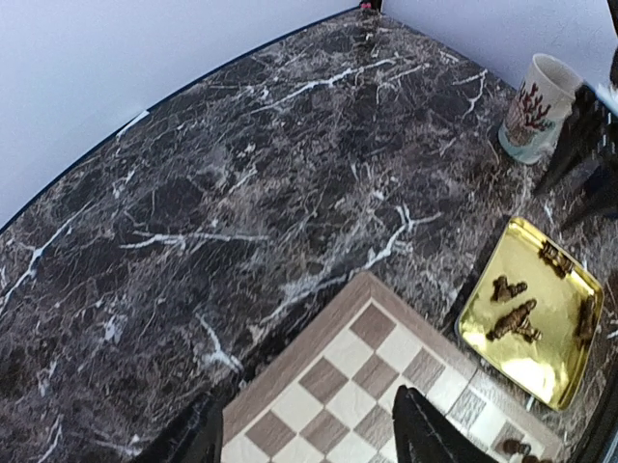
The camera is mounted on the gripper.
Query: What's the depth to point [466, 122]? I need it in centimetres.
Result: 42.8 cm
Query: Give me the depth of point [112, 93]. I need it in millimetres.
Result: 390 mm
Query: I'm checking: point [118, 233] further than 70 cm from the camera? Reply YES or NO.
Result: NO
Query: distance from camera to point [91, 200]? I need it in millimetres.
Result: 362 mm
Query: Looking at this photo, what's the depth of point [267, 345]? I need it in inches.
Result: 11.4 in
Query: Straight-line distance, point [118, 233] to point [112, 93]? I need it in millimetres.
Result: 214 mm
